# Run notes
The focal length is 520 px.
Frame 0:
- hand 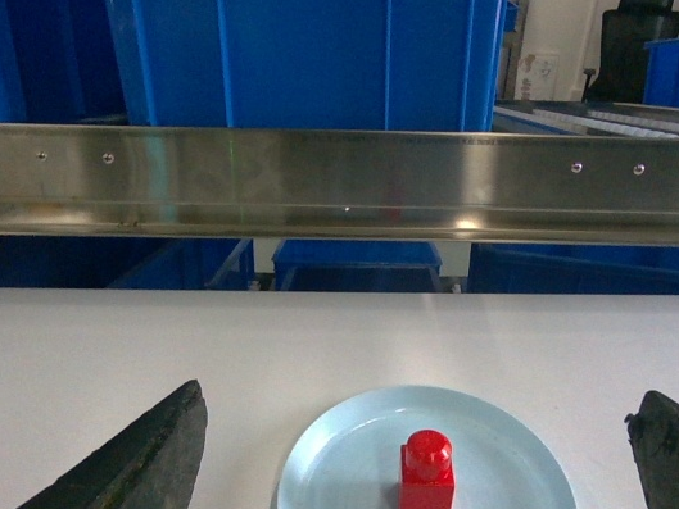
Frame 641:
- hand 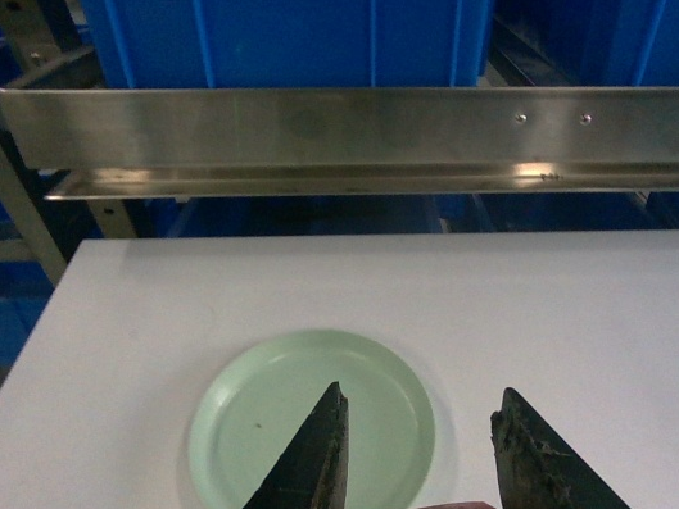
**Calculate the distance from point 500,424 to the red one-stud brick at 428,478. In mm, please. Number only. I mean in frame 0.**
99

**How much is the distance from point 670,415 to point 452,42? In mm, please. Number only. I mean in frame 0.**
389

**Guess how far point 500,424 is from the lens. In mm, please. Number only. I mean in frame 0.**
354

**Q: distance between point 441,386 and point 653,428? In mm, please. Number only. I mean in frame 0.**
338

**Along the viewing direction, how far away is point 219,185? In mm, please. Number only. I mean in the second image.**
467

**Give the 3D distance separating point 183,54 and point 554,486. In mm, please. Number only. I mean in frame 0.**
425

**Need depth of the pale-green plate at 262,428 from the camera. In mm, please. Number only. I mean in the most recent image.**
395

